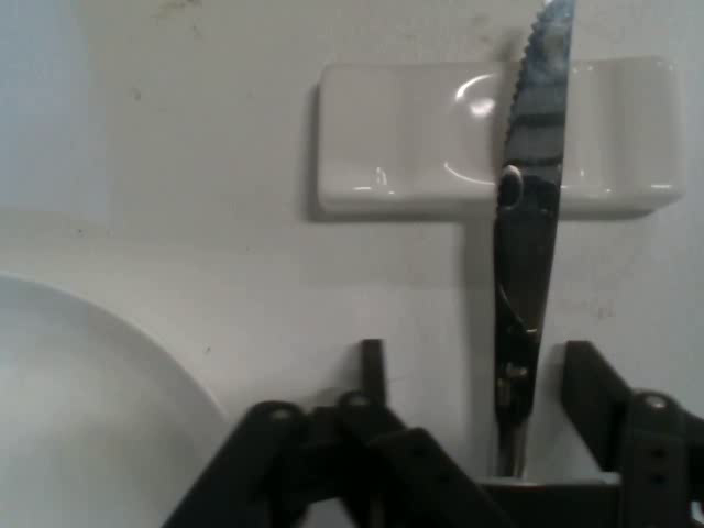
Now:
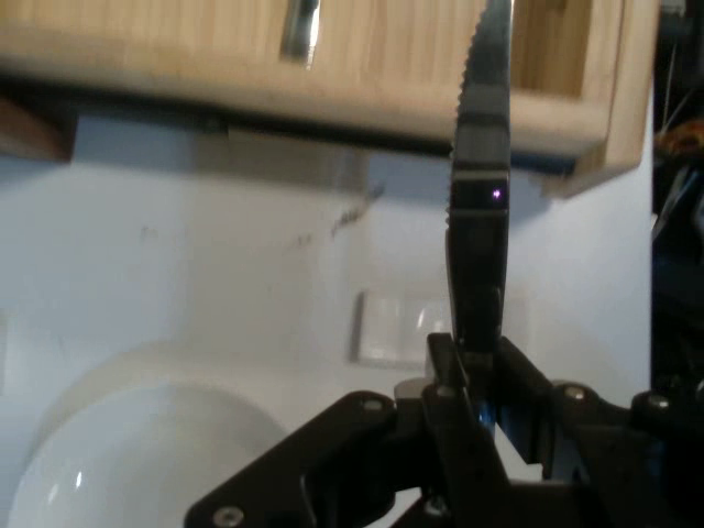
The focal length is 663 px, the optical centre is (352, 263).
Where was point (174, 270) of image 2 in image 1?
out of view
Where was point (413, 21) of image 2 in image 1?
out of view
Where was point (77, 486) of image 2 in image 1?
out of view
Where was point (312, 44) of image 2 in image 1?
out of view
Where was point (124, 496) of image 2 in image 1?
out of view
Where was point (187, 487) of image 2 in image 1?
[6, 496]
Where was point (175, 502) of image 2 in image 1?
out of view
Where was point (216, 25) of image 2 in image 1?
out of view
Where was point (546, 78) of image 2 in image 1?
out of view
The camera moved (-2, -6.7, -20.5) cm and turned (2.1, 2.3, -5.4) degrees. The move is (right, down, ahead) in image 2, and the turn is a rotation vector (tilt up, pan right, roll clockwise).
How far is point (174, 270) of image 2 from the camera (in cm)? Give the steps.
Same point in image 1: out of view, so can't triangulate
Estimated depth ≈ 41.3 cm
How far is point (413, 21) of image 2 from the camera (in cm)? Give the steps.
Same point in image 1: out of view, so can't triangulate
Estimated depth ≈ 40.2 cm
